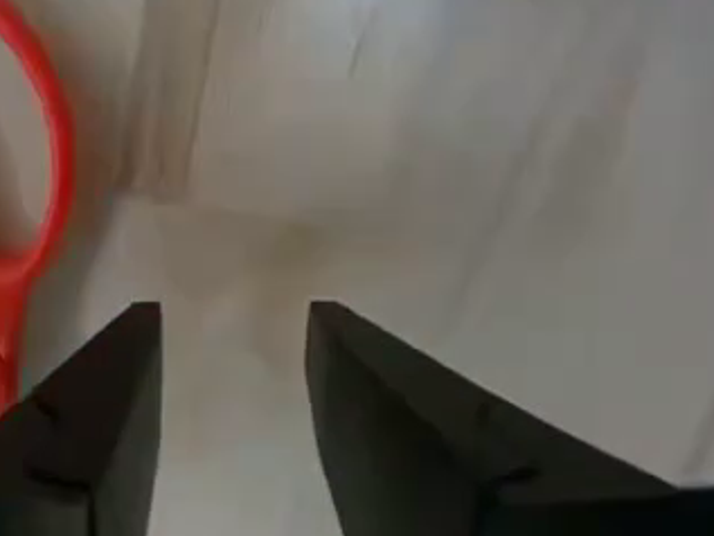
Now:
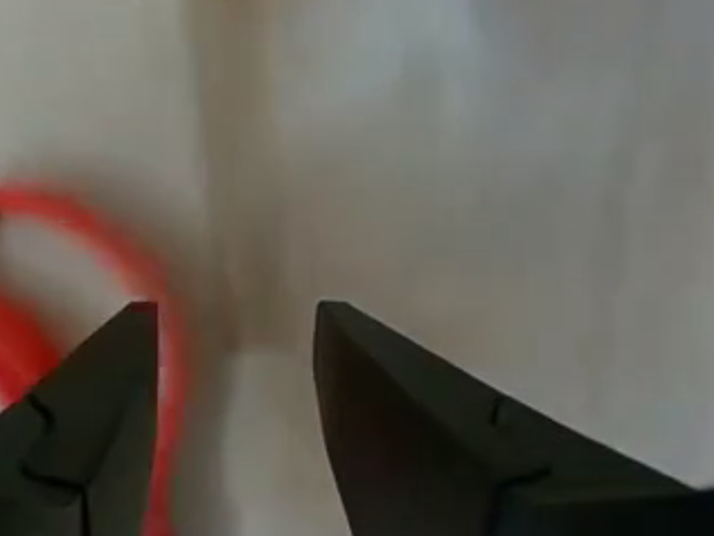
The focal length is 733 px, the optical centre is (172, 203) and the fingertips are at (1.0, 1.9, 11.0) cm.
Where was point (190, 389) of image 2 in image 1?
[70, 213]
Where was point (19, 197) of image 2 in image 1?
out of view
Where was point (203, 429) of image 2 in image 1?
[74, 259]
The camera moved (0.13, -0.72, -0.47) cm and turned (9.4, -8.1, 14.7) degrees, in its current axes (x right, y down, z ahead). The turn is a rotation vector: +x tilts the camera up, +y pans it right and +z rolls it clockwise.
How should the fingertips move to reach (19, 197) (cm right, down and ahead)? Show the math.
Match in image 1: out of view, so can't triangulate
Depth ≈ 12.1 cm
Right of the camera = (x - centre x) × depth / focal length = (19 - 172) × 12.1 / 733 = -2.5 cm
Down from the camera = (y - centre y) × depth / focal length = (197 - 203) × 12.1 / 733 = -0.1 cm
From the fingertips = (right, down, depth) - fingertips = (-2.5, -0.1, 12.1) - (1.0, 1.9, 11.0) = (-3.5, -2.0, 1.1) cm
Between the fingers? no
